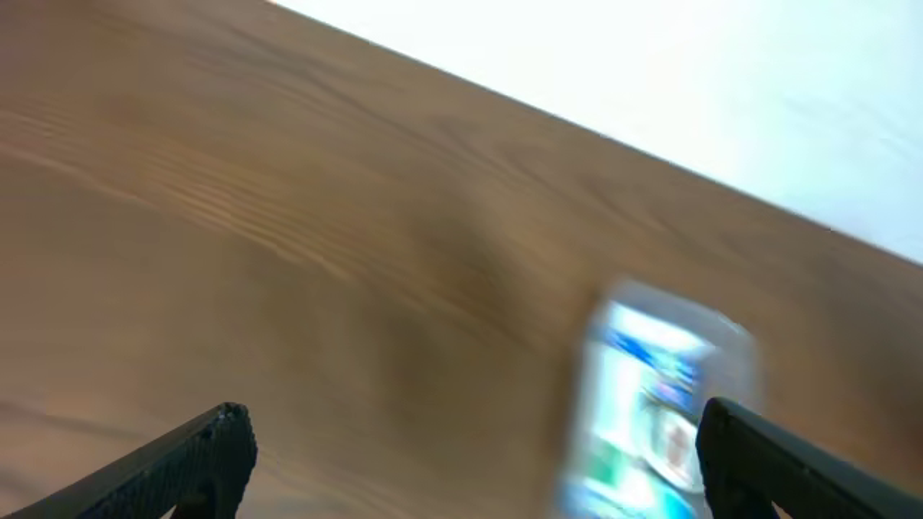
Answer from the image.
Q1. Give me the fingertip distance to the container seen at (655, 404). (in centimeters)
A1. 36.8

